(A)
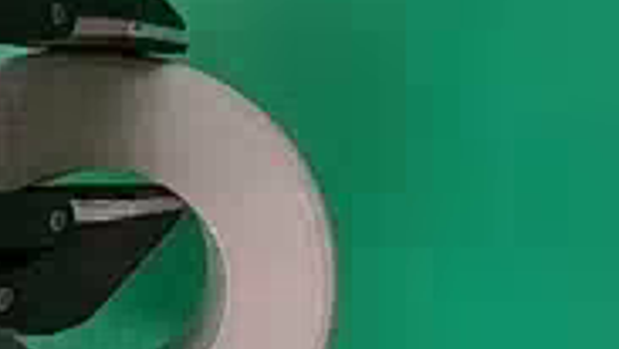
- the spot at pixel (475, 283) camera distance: 11.0 inches
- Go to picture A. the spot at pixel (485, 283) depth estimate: 11.0 inches
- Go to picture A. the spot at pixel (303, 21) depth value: 10.4 inches
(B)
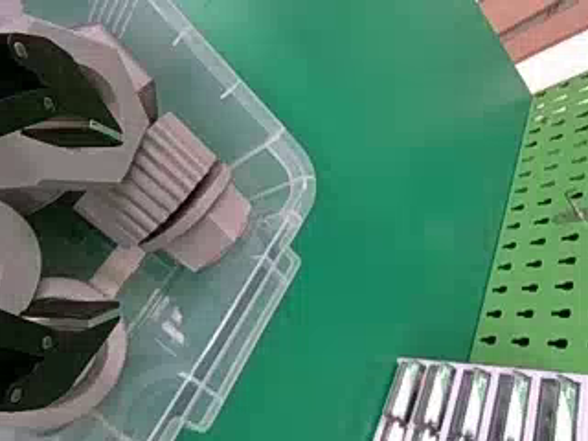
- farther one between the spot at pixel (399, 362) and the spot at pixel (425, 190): The spot at pixel (425, 190)
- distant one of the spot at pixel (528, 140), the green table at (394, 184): The spot at pixel (528, 140)
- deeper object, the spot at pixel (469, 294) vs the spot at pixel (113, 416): The spot at pixel (469, 294)
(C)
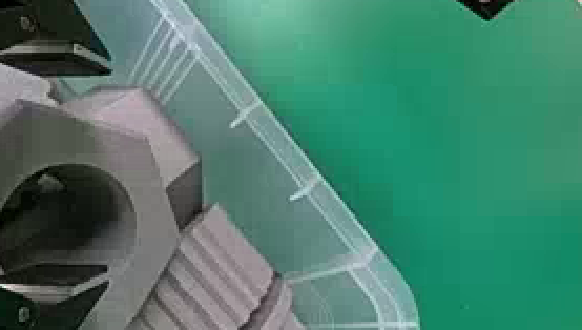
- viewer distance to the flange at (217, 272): 8.7 inches
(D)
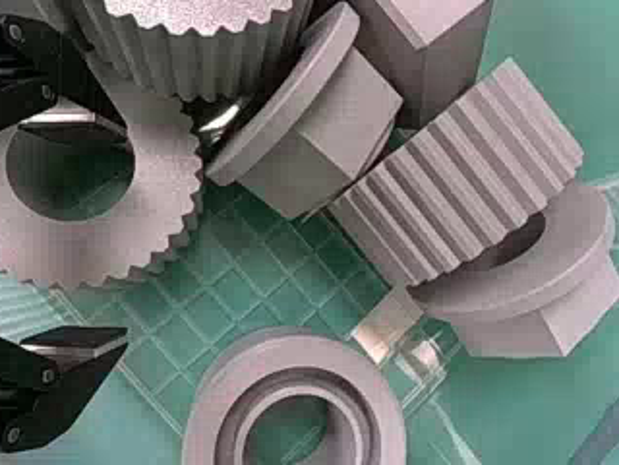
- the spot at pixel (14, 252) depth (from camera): 7.5 inches
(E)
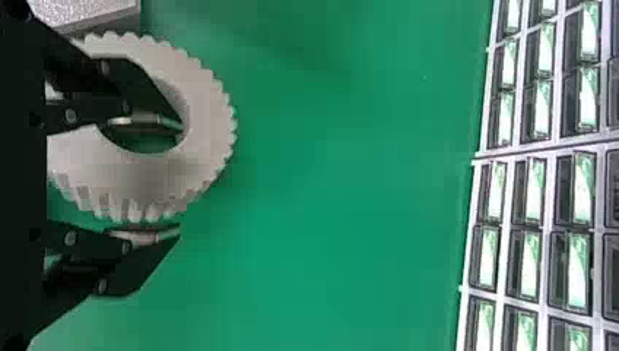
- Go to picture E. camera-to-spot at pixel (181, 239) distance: 9.5 inches
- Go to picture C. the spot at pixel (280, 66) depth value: 17.2 inches
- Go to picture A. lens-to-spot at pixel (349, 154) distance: 10.6 inches
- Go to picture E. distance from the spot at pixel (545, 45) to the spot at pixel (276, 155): 13.9 inches
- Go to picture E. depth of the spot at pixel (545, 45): 14.8 inches
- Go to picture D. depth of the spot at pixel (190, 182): 8.2 inches
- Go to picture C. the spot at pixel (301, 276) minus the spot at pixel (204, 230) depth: 1.9 inches
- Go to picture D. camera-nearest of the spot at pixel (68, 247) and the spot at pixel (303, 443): The spot at pixel (68, 247)
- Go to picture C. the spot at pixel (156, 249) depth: 6.8 inches
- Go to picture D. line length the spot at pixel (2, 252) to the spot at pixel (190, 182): 3.6 inches
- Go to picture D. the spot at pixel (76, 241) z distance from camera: 7.8 inches
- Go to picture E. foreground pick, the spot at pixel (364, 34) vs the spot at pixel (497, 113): The spot at pixel (364, 34)
